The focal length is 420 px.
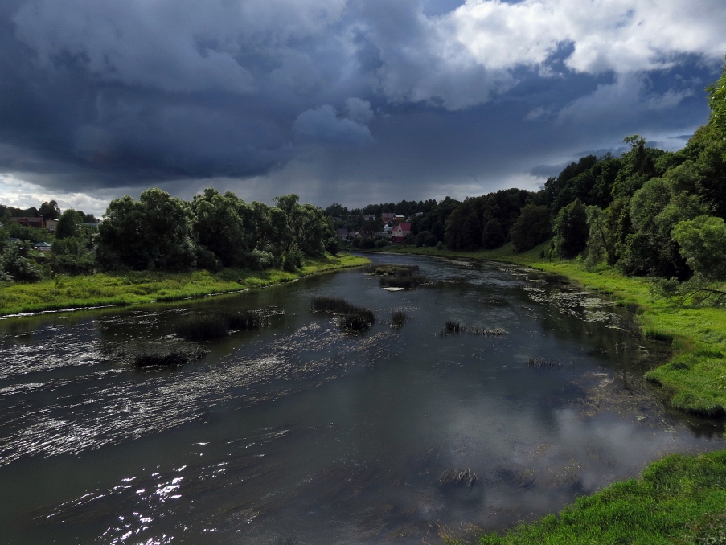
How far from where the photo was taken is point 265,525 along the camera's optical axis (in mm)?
9879

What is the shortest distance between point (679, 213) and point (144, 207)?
188 ft

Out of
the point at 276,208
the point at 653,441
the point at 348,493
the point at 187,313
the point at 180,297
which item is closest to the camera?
the point at 348,493

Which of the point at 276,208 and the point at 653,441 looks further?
the point at 276,208

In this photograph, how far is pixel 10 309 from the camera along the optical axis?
32.8 m

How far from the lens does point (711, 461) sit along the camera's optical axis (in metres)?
10.8

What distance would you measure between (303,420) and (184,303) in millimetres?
28858

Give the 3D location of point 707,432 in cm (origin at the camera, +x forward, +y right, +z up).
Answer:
(1367, 1144, -530)

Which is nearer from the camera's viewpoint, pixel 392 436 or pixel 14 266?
pixel 392 436

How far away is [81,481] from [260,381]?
8.30 meters

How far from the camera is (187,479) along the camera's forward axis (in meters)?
11.8

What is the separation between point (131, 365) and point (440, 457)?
16351 millimetres

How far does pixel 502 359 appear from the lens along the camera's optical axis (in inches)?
884

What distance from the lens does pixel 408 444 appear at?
13552 mm

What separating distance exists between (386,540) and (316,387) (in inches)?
387

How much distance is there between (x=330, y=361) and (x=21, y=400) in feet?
42.8

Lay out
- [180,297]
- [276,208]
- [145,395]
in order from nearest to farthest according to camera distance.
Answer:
[145,395] < [180,297] < [276,208]

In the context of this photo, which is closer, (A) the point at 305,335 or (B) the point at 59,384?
(B) the point at 59,384

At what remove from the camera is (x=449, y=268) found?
78954 mm

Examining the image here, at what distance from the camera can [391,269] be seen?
7519 centimetres

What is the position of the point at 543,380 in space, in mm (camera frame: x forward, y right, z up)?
(19201, 8330, -5006)

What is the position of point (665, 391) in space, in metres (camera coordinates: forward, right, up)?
(17.21, 12.59, -4.98)

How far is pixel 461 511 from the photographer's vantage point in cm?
1012
